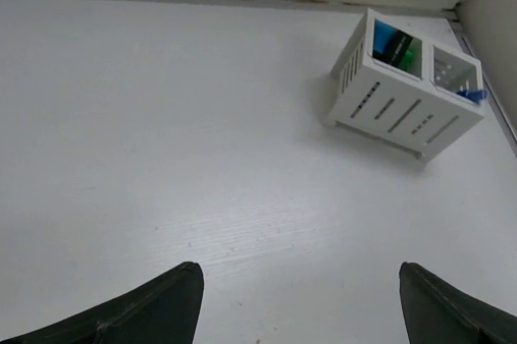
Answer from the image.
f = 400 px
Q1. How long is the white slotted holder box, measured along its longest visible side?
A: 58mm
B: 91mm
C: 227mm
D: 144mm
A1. C

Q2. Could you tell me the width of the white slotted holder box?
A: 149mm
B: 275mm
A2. A

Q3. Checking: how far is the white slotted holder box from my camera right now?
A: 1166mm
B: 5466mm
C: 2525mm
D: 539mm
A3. D

